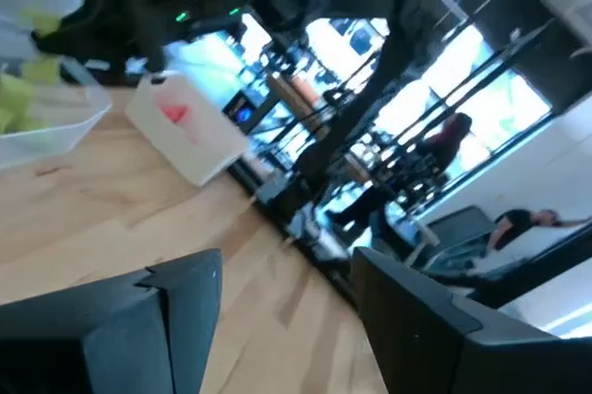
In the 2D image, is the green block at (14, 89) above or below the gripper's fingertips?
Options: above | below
above
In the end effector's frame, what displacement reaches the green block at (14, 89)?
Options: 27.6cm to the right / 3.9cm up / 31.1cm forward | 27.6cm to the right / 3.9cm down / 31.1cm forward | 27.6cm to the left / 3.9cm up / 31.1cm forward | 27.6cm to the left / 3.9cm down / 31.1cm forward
27.6cm to the left / 3.9cm up / 31.1cm forward
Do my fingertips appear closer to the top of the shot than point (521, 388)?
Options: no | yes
yes
